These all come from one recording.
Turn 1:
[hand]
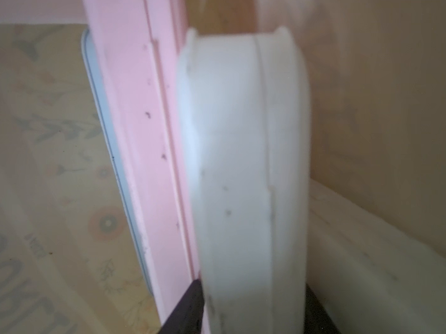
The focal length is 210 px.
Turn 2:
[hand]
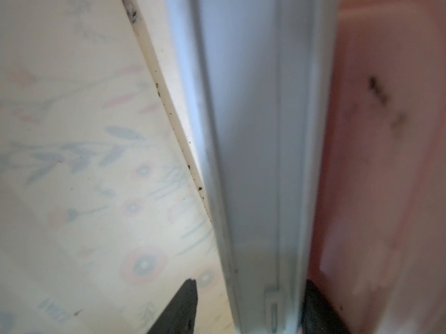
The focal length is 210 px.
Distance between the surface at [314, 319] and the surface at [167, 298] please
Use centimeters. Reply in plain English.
The 3D distance between the surface at [314, 319] and the surface at [167, 298] comes to 17.0 cm.
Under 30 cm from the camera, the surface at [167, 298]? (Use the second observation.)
yes
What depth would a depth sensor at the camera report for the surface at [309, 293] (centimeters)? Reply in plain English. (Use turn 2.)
The distance between the lens and the surface at [309, 293] is 7.8 cm.
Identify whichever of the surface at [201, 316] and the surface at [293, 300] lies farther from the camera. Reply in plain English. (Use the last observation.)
Between the surface at [201, 316] and the surface at [293, 300], the greater distance from the camera belongs to the surface at [201, 316].
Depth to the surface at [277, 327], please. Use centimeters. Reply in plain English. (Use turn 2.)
The surface at [277, 327] appears at a camera distance of 8.3 cm.
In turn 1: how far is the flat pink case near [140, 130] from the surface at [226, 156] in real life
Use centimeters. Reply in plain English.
The surface at [226, 156] and the flat pink case near [140, 130] sit about 4.2 cm from each other.
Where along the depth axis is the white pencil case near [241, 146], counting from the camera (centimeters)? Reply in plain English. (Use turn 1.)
The camera depth at the white pencil case near [241, 146] is 5.1 cm.
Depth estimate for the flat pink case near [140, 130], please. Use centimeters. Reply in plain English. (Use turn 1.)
The flat pink case near [140, 130] appears at a camera distance of 8.0 cm.
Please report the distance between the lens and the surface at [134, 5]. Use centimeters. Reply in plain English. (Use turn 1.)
As far as I can tell, the surface at [134, 5] is 6.8 cm from the camera.
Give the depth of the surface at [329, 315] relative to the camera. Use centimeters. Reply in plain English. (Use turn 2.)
Seen from the camera, the surface at [329, 315] lies at a depth of 6.7 cm.
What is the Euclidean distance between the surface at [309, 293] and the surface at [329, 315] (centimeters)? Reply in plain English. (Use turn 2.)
The direct distance between the surface at [309, 293] and the surface at [329, 315] works out to 1.1 cm.
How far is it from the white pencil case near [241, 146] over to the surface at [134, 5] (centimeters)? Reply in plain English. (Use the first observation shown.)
The direct distance between the white pencil case near [241, 146] and the surface at [134, 5] works out to 5.4 cm.
